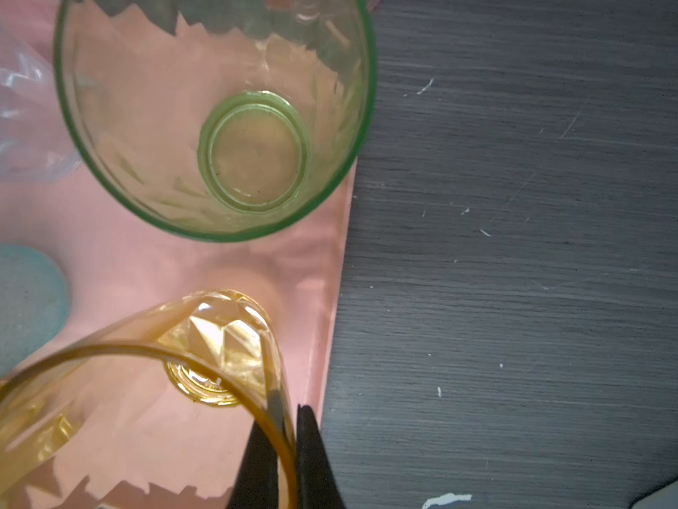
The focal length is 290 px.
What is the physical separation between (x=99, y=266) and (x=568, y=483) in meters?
0.330

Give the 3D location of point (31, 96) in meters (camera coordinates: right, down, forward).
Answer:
(-0.171, -0.083, 0.136)

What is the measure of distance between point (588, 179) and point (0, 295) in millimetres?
319

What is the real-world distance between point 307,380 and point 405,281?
84mm

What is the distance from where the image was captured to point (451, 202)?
184 mm

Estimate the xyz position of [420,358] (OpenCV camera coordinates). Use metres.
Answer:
(0.050, 0.062, 0.189)

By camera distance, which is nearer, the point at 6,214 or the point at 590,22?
the point at 6,214

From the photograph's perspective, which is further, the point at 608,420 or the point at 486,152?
the point at 608,420

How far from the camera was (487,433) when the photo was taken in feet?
0.659

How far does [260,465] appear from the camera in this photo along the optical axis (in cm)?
6.3

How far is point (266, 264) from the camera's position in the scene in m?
0.166

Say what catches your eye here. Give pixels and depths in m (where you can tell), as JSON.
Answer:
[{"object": "tabletop", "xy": [525, 264], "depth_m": 0.195}, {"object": "amber glass", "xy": [226, 335]}]

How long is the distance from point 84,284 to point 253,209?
10.9 centimetres

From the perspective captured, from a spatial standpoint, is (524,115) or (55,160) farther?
(524,115)

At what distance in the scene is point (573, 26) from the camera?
0.612 feet

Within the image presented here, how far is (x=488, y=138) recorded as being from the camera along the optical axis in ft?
0.604

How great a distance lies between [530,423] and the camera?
20.5 centimetres

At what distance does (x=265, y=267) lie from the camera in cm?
16.6
